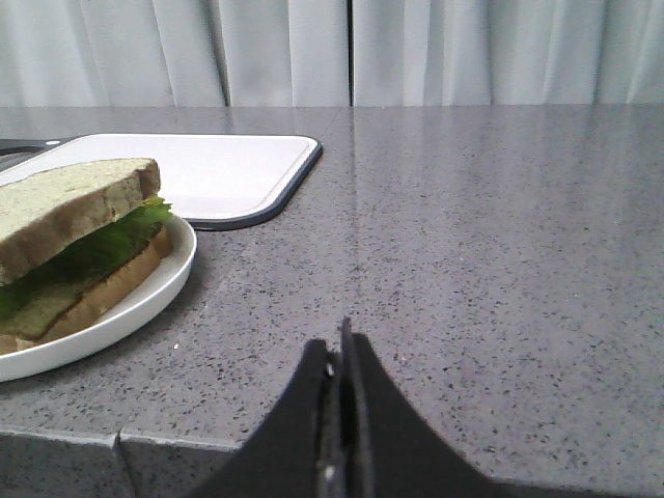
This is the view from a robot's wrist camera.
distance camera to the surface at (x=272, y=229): 0.388 m
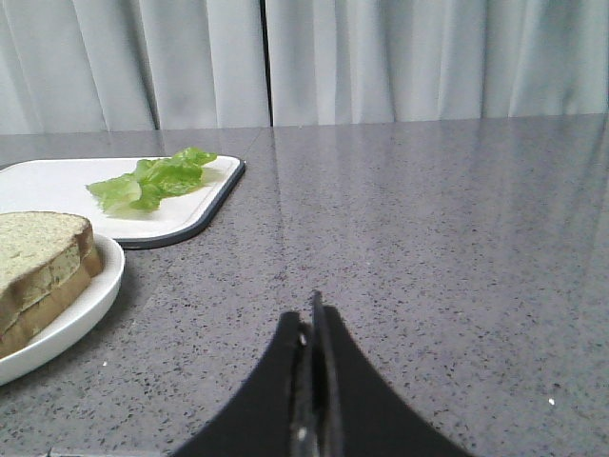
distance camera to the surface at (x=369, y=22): 0.687 m
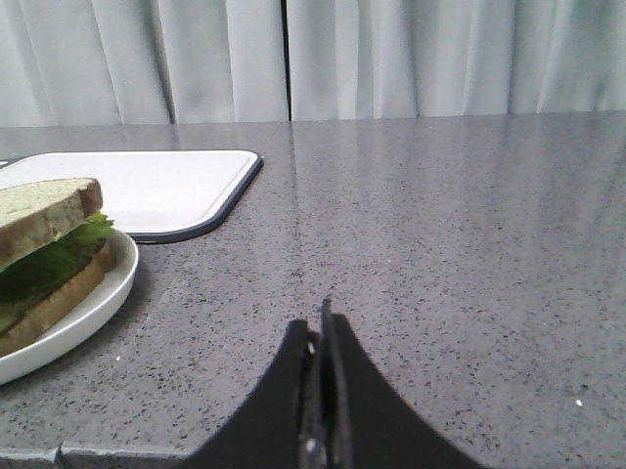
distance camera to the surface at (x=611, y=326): 0.264 m
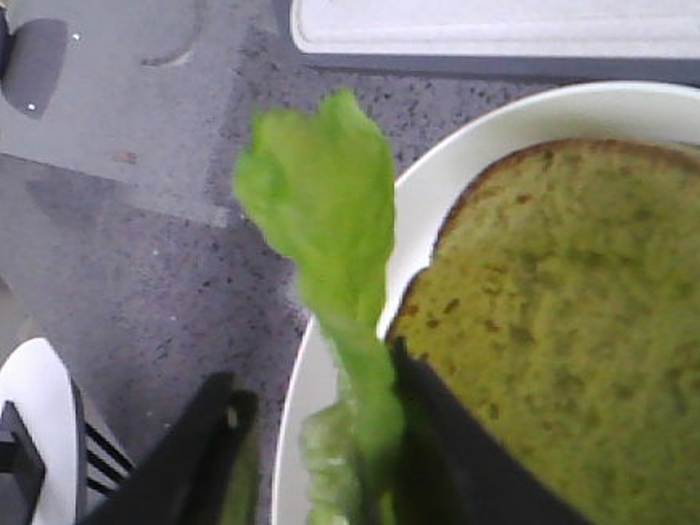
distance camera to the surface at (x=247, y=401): 0.106 m
